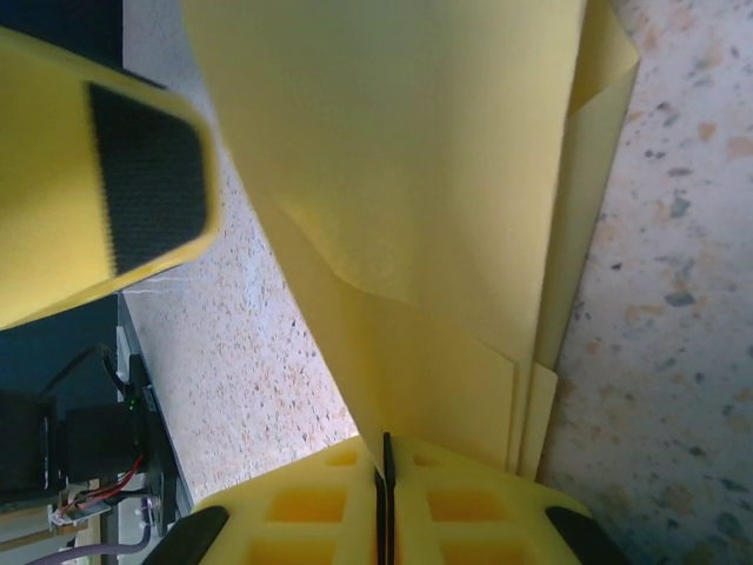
How much should the hand move in the plane perpendicular to the gripper's axis to point right at the layered folds at pixel (447, 200)? (Unit: centimeters) A rough figure will do. Return JSON. Use signs: + is left and up.
Answer: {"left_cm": -1, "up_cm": 5}
How far does the camera sit from the layered folds at pixel (447, 200)? (Unit: centimeters) A rough figure will do. Return JSON.
Answer: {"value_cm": 8}
